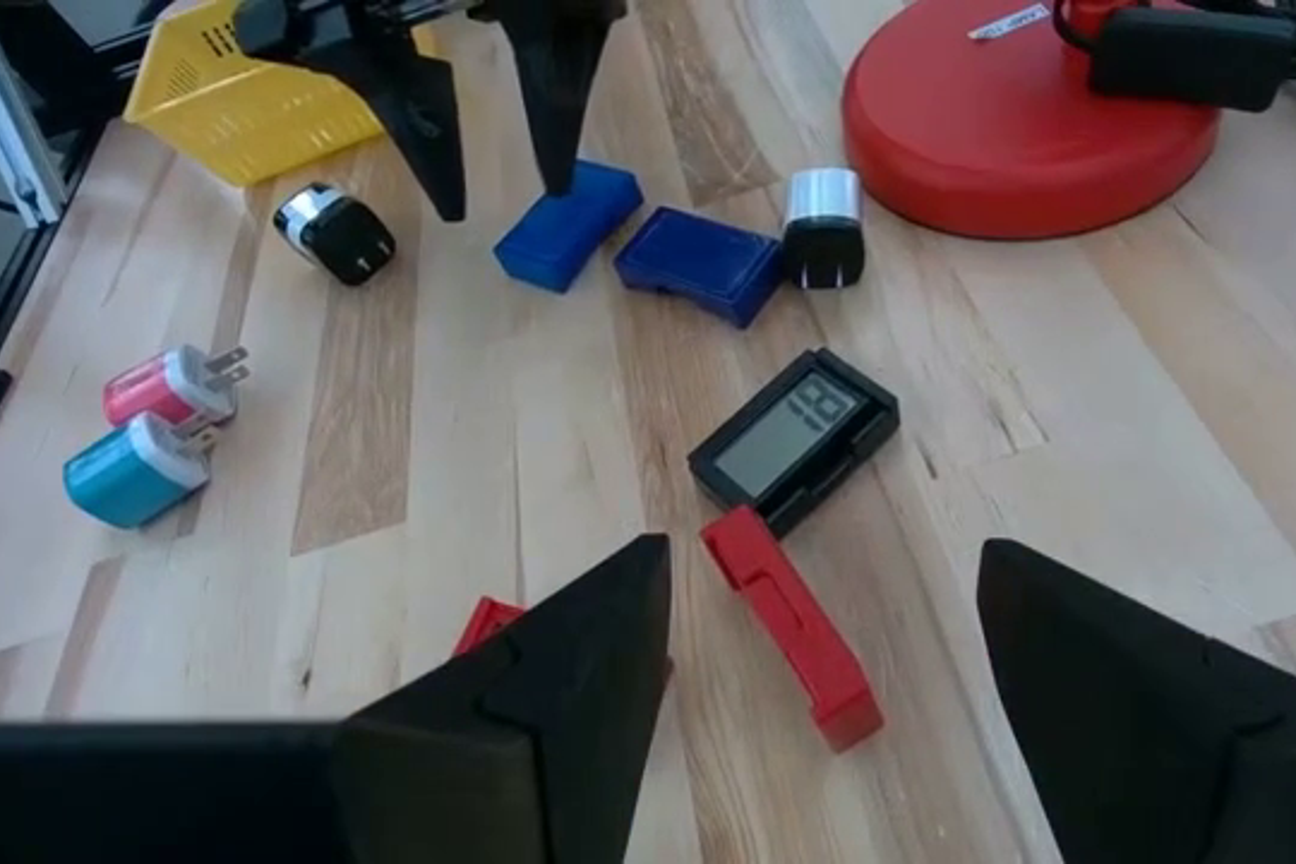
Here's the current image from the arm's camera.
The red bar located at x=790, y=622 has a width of 0.6 inches.
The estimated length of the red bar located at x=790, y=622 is 2.6 inches.
